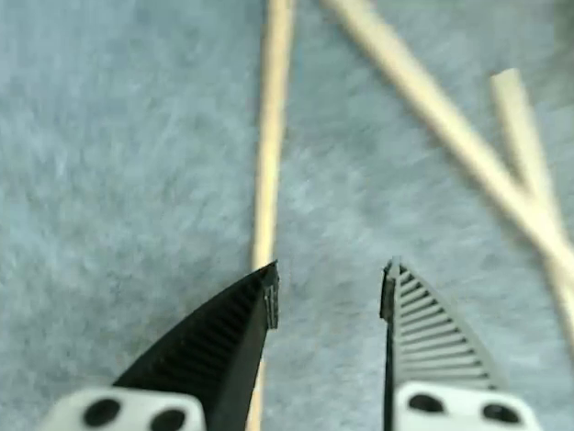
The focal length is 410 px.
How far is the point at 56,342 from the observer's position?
0.153 m

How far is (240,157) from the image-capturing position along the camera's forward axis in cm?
12.6

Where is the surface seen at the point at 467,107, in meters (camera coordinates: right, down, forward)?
(0.052, -0.031, 0.119)

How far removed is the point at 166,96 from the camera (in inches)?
4.73

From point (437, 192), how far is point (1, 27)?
13.4cm

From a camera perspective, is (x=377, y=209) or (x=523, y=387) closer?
(x=377, y=209)

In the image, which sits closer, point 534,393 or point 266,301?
point 266,301

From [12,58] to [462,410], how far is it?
141 mm

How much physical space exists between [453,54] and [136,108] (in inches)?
3.57

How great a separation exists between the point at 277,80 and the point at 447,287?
0.287ft

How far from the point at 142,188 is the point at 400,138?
0.081m

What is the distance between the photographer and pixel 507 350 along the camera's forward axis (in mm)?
148

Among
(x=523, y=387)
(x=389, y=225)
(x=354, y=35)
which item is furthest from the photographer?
(x=523, y=387)

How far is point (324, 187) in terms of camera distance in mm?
129

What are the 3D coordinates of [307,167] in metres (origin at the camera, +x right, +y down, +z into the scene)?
(0.006, -0.015, 0.127)

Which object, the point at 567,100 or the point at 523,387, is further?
the point at 523,387

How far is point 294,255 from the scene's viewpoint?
13.8cm

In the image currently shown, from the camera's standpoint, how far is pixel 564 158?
0.404 feet

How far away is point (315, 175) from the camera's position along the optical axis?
128mm

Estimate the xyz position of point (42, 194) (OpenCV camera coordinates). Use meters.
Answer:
(-0.077, -0.007, 0.133)

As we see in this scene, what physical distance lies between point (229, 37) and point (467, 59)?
6.5cm

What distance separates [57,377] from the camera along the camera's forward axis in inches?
6.25

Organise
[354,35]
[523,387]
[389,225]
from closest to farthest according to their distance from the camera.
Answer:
[354,35], [389,225], [523,387]
